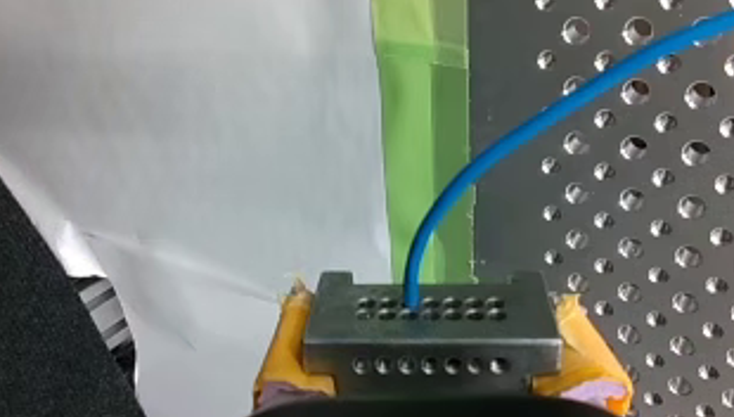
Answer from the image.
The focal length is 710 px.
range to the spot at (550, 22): 237mm.
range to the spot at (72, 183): 480mm.
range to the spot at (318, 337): 121mm.
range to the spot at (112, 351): 591mm.
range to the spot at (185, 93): 366mm.
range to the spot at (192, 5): 330mm.
